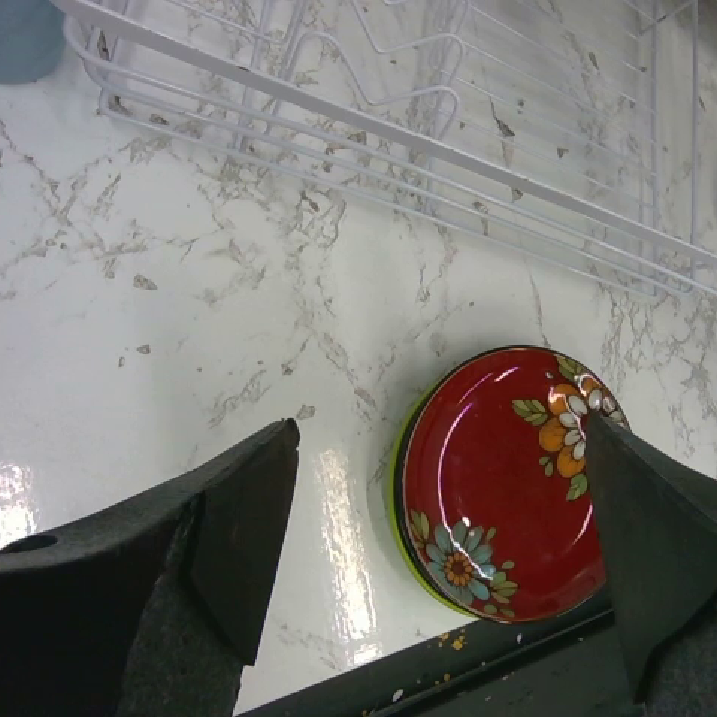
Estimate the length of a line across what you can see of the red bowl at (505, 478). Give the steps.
Physical span ≈ 15.4 cm
Edges: (487, 619), (523, 347)
Span in pixels = √((523 - 487)² + (619 - 347)²) = 274 px
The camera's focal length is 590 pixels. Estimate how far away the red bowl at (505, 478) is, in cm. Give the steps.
Distance from the camera = focal length × physical span / span in pixels = 590 × 15.4 / 274 = 33.2 cm
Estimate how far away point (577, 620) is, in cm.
38.9
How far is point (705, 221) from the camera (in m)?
0.506
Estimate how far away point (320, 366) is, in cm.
32.7
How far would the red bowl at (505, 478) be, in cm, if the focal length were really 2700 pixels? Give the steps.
Distance from the camera = focal length × physical span / span in pixels = 2700 × 15.4 / 274 = 151.8 cm
